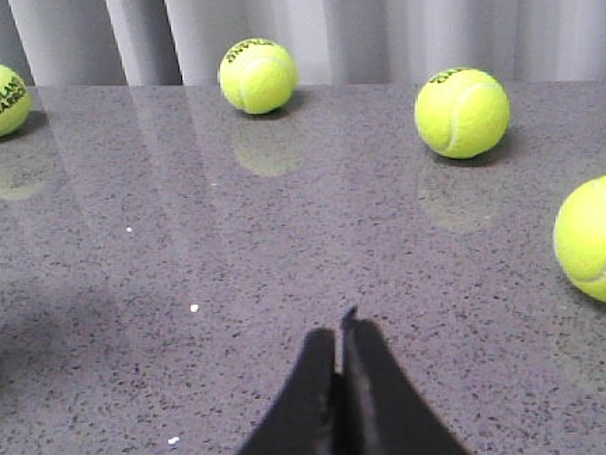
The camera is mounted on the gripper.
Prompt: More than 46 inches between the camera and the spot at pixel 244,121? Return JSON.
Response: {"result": false}

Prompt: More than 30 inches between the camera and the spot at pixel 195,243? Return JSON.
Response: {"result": false}

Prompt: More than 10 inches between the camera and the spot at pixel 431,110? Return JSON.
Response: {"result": true}

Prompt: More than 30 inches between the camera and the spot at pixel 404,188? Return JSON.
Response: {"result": false}

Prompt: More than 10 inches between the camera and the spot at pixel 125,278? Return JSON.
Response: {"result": true}

